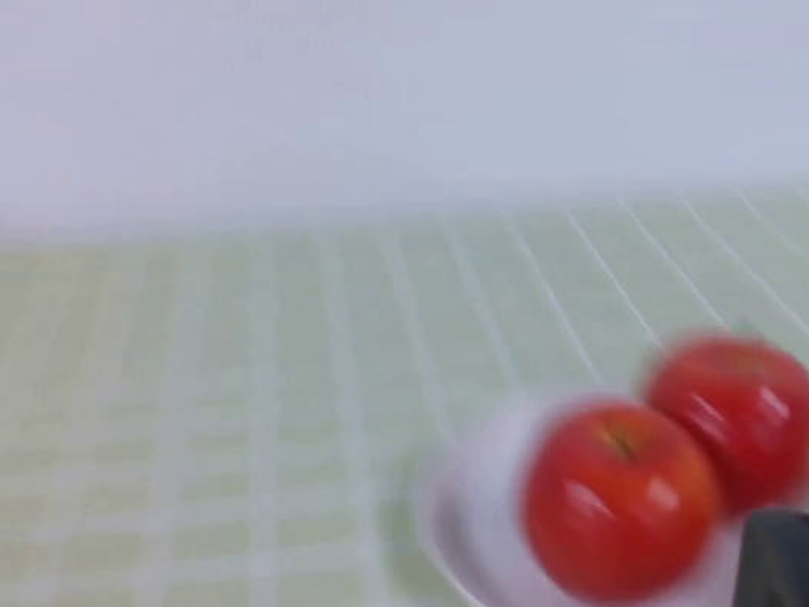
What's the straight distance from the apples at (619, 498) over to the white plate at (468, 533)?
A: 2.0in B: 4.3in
B

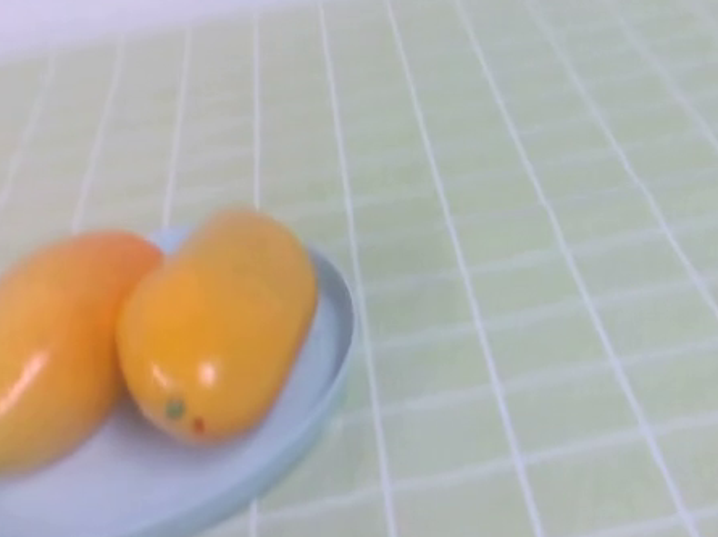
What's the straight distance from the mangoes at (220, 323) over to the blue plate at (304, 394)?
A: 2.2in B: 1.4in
A

